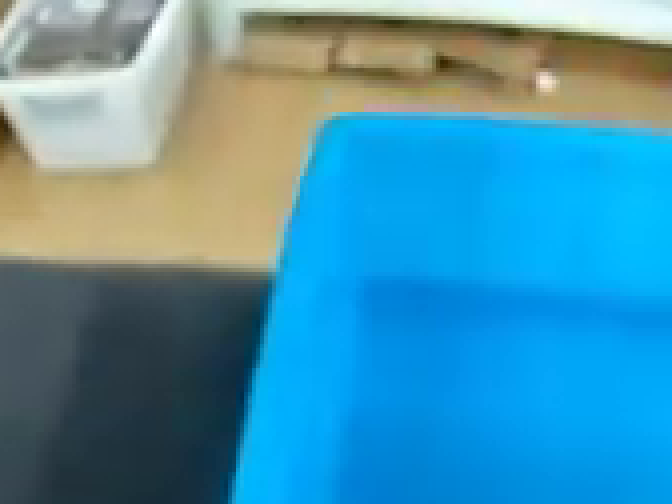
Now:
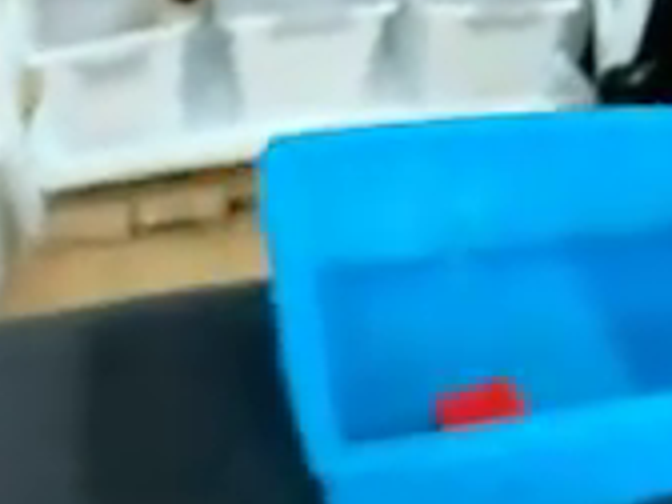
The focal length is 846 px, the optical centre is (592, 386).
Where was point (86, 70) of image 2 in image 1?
out of view
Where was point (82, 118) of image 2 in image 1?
out of view
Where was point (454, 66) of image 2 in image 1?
out of view
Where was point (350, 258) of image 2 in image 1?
[438, 278]
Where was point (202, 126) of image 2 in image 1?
out of view
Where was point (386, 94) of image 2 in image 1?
out of view
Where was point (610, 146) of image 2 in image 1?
out of view
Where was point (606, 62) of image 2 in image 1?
out of view
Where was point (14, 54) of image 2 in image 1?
out of view
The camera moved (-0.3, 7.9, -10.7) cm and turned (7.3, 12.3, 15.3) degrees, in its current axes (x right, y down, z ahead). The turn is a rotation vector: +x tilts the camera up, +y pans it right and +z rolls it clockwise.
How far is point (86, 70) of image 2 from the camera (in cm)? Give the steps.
Same point in image 1: out of view, so can't triangulate
Estimated depth ≈ 111.2 cm
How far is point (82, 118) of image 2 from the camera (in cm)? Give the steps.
Same point in image 1: out of view, so can't triangulate
Estimated depth ≈ 118.2 cm
